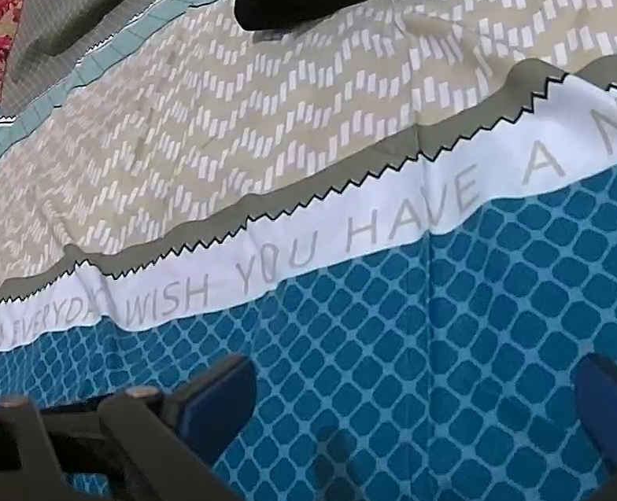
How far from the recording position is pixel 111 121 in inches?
17.50

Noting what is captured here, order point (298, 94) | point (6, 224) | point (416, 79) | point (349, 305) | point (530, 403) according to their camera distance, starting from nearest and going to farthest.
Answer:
point (530, 403), point (349, 305), point (416, 79), point (298, 94), point (6, 224)

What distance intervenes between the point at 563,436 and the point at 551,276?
0.050 metres

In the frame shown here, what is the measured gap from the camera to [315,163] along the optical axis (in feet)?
0.902

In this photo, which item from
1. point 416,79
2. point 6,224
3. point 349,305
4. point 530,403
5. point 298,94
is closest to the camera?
point 530,403

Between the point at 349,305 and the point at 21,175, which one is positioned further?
the point at 21,175

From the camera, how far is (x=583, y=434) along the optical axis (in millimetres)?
136

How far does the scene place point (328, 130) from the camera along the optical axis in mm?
281

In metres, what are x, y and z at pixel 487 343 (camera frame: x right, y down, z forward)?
(0.053, 0.028, 0.168)

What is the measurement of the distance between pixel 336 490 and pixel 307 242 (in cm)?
10.8

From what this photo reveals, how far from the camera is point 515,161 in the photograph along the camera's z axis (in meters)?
0.193

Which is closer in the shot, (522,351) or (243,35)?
(522,351)

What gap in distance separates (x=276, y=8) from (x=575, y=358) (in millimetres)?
290

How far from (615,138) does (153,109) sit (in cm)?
34.4

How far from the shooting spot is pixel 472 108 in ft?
0.747

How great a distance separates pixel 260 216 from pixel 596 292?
0.166 metres

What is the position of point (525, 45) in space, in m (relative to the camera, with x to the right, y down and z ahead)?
(0.090, -0.088, 0.225)

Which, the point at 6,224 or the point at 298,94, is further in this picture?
the point at 6,224

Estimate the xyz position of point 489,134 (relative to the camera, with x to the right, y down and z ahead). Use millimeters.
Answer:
(68, -44, 210)

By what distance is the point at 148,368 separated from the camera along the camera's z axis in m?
0.266

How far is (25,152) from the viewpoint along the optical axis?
2.058ft

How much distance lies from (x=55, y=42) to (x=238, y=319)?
68.6cm

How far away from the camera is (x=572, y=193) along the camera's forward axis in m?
0.173
